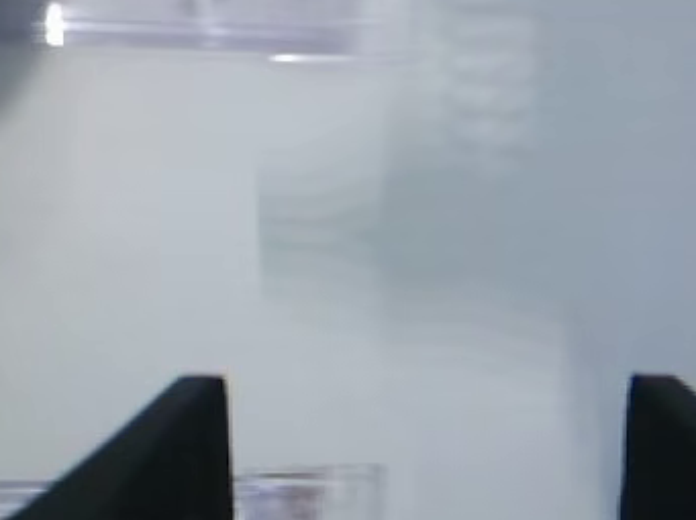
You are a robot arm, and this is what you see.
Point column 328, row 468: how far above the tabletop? 0.0 cm
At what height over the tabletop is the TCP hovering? 13.5 cm
